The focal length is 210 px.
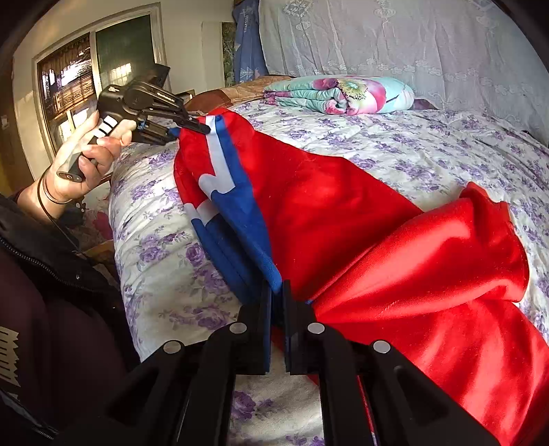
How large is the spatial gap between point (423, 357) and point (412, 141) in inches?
17.55

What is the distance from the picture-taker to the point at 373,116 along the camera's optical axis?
513mm

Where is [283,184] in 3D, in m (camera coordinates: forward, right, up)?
(0.216, 0.010, 0.040)

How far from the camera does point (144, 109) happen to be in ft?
0.720

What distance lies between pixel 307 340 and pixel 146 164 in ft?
1.276

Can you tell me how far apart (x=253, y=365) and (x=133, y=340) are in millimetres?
103

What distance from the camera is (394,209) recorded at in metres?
0.170

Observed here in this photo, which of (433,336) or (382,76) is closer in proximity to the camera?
(433,336)

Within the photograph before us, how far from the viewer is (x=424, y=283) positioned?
0.369 ft

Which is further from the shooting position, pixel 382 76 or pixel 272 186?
pixel 382 76

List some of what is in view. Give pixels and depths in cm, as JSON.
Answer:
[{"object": "rolled quilt", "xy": [344, 93], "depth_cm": 46.2}]

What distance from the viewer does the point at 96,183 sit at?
21.4cm

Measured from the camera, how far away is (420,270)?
12.0 centimetres

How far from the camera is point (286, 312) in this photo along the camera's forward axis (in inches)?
3.49

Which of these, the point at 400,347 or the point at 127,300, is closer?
the point at 400,347

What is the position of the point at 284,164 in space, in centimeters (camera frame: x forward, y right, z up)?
(24.2, 1.1, 6.8)

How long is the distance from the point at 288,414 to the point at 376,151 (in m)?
0.362

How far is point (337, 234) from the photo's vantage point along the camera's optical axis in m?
0.157
